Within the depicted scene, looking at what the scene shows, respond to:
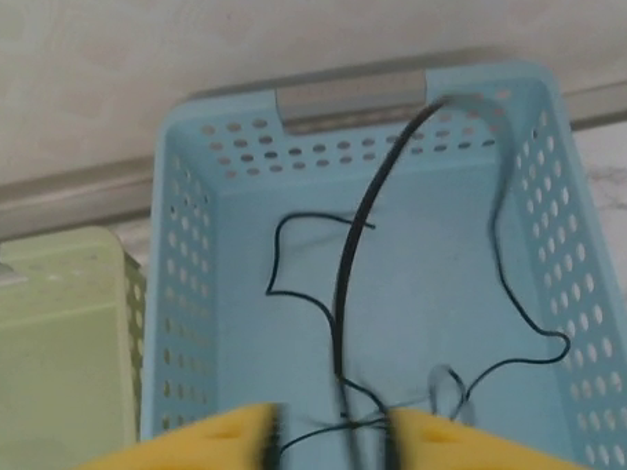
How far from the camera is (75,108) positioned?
30.6 centimetres

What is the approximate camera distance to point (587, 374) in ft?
0.843

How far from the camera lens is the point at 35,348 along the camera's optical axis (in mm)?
342

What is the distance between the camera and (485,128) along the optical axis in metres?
0.314

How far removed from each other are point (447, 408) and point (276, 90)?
0.196 metres

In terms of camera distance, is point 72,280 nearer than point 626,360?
No

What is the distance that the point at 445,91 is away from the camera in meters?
0.285

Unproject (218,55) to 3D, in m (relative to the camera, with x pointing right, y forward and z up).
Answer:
(-0.050, 0.285, 0.094)

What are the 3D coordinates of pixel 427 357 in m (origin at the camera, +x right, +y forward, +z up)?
(0.065, 0.308, -0.070)

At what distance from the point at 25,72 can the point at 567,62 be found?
319mm

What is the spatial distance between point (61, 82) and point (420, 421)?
272 mm

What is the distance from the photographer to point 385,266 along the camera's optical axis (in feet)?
1.083

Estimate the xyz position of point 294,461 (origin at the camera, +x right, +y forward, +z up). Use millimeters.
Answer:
(-10, 298, -123)

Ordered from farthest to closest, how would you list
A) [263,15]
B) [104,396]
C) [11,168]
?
[11,168]
[104,396]
[263,15]

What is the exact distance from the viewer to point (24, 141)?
1.069ft

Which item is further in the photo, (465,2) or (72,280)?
(72,280)

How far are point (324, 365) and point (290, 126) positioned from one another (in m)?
0.138

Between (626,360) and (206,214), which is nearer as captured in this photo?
(626,360)

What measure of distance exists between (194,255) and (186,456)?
9.62 inches

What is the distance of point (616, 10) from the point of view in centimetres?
30.4

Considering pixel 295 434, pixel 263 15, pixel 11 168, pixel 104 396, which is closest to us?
pixel 263 15

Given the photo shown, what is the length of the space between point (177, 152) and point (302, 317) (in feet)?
0.392

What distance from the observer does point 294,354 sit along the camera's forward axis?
0.318 meters
